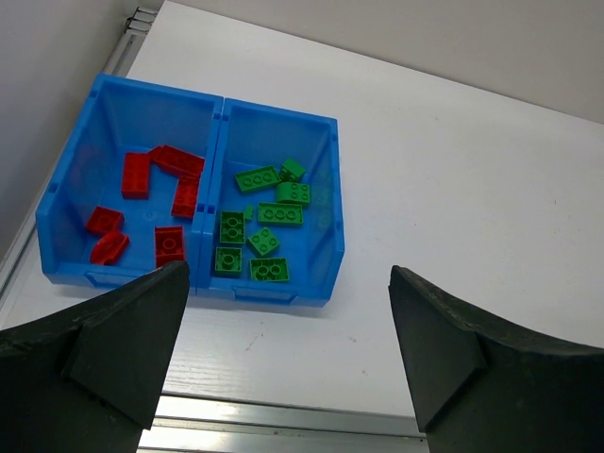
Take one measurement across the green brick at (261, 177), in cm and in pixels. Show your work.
True size ~ 5.9 cm
Edge pixels: (238, 184), (277, 174)
Size in pixels = sqrt((277 - 238)**2 + (184 - 174)**2) = 40 px
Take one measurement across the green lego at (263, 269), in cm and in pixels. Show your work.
True size ~ 4.8 cm
Edge pixels: (250, 269), (288, 269)
Size in pixels = 288 - 250 = 38 px
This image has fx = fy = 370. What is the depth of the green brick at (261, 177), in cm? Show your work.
Depth = focal length * true size / size in pixels = 370 * 5.9 / 40 = 54.6 cm
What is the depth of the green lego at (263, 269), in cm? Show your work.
Depth = focal length * true size / size in pixels = 370 * 4.8 / 38 = 46.7 cm
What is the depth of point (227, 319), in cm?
44.6
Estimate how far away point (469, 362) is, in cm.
7.8
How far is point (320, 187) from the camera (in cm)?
50.1
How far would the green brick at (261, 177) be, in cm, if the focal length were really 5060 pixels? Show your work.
Depth = focal length * true size / size in pixels = 5060 * 5.9 / 40 = 746.4 cm
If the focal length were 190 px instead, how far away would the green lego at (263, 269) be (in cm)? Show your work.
Depth = focal length * true size / size in pixels = 190 * 4.8 / 38 = 24.0 cm
